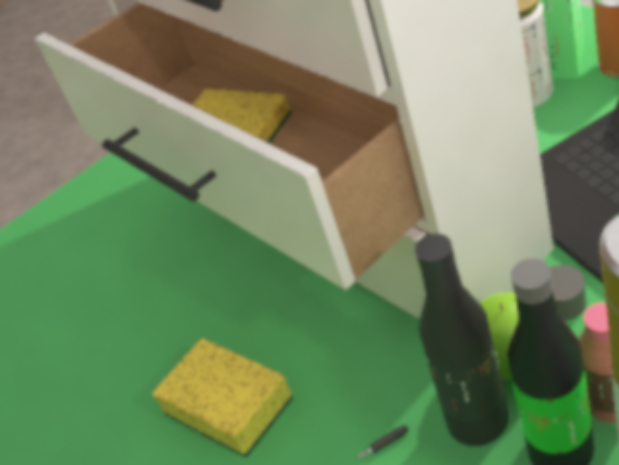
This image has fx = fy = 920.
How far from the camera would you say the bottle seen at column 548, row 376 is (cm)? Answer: Around 71.9cm
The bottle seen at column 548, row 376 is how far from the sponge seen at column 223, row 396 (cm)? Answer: Around 34.8cm
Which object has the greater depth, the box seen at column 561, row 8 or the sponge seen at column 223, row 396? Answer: The box
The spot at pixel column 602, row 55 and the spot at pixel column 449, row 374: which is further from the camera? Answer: The spot at pixel column 602, row 55
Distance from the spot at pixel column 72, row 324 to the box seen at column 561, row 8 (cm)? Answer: Around 70.4cm
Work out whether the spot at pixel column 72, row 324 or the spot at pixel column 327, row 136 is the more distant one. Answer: The spot at pixel column 72, row 324
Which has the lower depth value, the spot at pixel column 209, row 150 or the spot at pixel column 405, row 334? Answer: The spot at pixel column 209, row 150
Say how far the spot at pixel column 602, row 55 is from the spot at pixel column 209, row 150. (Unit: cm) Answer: Around 59.3cm
